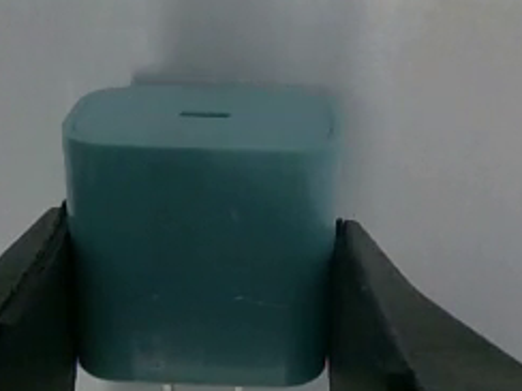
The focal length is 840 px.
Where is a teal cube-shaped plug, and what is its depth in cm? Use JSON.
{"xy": [200, 184], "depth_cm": 12.3}
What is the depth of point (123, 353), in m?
0.132
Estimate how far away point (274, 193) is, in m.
0.124
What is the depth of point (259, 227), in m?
0.125
